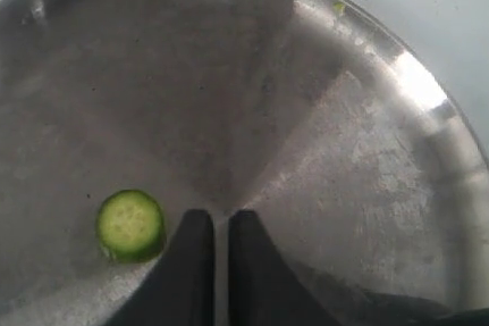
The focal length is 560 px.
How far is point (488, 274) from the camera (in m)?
0.247
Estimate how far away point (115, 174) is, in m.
0.231
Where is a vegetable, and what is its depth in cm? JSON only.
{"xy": [132, 225], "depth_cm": 21.5}
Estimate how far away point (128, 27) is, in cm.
25.7
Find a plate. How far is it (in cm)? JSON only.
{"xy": [25, 82], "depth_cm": 23.5}
